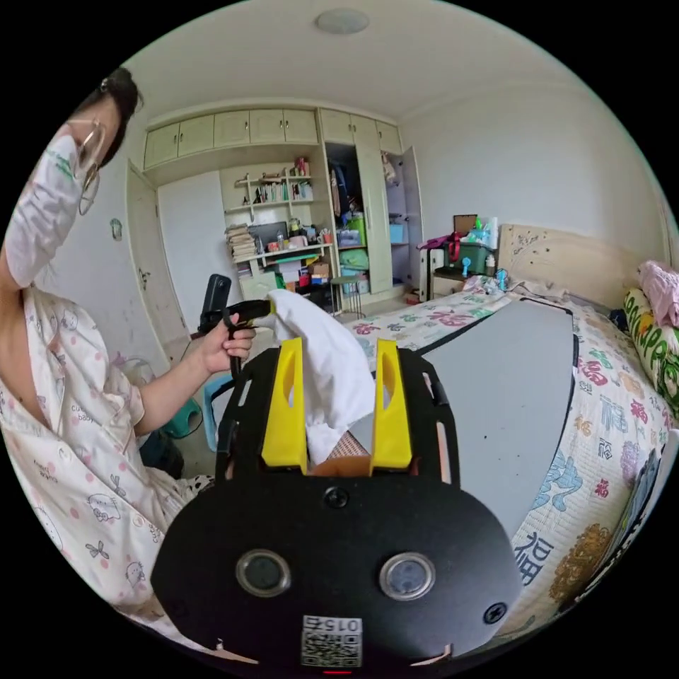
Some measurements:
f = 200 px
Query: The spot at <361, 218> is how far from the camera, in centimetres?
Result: 360 cm
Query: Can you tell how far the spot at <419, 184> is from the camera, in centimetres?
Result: 328 cm
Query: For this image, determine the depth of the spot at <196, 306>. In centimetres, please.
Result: 350 cm
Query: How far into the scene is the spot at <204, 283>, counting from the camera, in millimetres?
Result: 3378 mm
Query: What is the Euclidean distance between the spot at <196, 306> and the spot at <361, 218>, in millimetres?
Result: 3817 mm
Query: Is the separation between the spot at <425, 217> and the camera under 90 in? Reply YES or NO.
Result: NO
